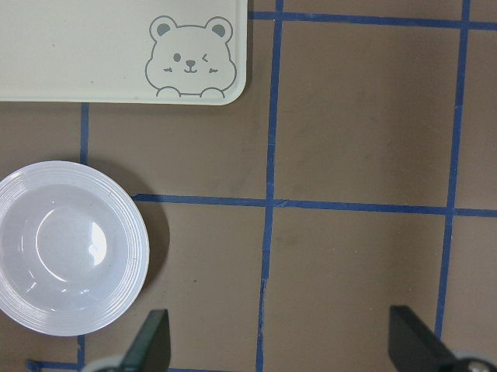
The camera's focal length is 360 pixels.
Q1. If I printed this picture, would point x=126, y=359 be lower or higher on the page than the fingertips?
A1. lower

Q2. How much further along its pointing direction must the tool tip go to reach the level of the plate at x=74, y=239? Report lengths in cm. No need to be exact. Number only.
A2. 31

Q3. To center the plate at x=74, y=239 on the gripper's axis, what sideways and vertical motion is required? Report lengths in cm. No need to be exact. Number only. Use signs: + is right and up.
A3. [-25, -4]

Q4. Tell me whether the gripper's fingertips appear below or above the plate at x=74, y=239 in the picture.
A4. below

